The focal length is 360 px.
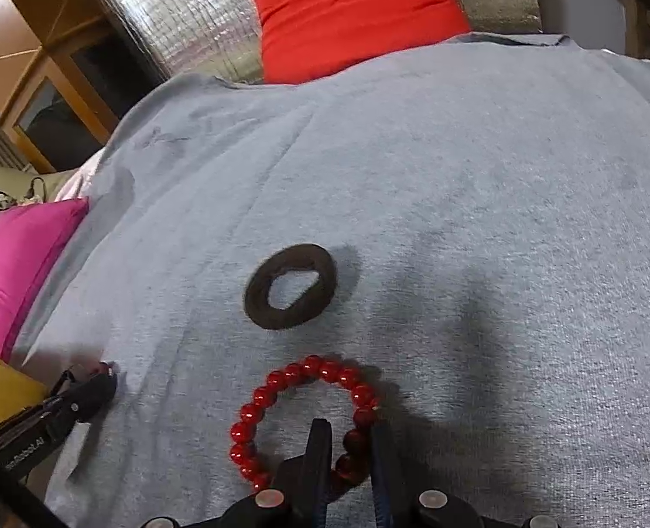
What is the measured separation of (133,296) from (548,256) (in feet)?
0.967

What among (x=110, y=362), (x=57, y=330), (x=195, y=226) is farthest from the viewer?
(x=57, y=330)

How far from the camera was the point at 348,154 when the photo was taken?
0.265 metres

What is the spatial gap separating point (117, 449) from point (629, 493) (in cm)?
25.1

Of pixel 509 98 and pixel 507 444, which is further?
pixel 509 98

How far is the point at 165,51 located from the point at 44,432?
3.358 ft

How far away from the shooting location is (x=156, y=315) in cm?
23.4

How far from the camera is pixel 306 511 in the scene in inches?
2.62

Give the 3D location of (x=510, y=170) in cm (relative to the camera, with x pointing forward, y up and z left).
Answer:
(18.7, 6.0, -10.6)

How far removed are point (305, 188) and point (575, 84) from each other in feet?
0.847

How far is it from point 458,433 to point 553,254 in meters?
0.092

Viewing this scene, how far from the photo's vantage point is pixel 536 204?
16.3 centimetres

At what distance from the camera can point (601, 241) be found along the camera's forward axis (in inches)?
5.25

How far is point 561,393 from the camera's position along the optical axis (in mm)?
102

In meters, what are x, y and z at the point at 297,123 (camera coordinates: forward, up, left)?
(0.367, 0.153, 0.030)

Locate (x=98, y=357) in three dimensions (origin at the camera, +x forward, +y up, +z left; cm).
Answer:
(24.9, -6.8, 19.0)

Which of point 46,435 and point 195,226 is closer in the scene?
point 46,435

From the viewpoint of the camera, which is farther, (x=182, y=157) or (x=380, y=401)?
(x=182, y=157)

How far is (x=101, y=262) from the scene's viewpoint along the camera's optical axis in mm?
382

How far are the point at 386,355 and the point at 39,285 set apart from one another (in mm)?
516

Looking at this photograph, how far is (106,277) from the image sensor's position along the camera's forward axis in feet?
1.120

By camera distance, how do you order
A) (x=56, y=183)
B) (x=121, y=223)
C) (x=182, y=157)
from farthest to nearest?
1. (x=56, y=183)
2. (x=182, y=157)
3. (x=121, y=223)

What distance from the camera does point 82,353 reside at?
0.271m
